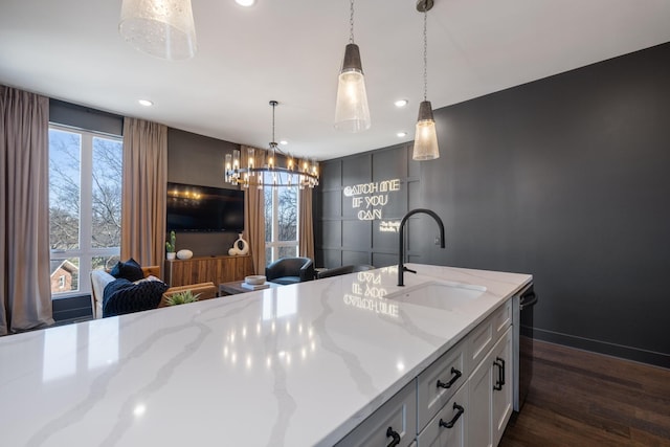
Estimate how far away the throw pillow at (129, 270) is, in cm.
317.0
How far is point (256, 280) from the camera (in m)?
3.572
